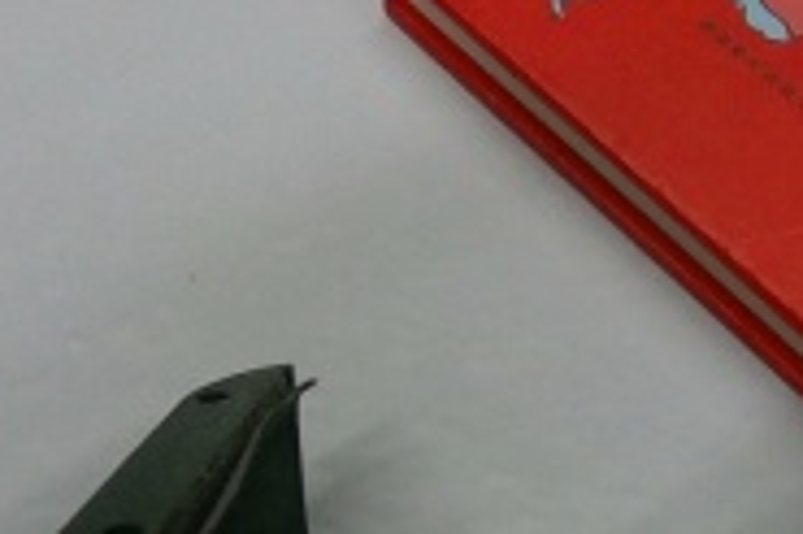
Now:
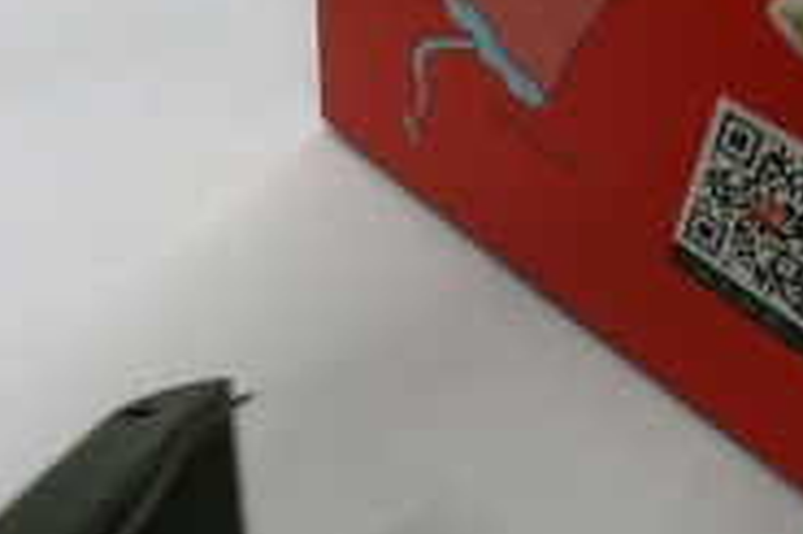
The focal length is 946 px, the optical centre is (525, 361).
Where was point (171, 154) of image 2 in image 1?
out of view
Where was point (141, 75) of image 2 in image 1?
out of view
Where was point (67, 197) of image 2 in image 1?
out of view
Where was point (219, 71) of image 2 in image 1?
out of view
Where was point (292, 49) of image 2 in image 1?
out of view
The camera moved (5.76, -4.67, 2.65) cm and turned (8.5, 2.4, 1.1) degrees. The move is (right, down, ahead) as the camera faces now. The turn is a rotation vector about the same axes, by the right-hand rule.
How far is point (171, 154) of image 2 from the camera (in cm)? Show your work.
In image 1: out of view, so can't triangulate
Estimated depth ≈ 15.7 cm
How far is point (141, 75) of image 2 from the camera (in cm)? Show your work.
In image 1: out of view, so can't triangulate
Estimated depth ≈ 16.9 cm
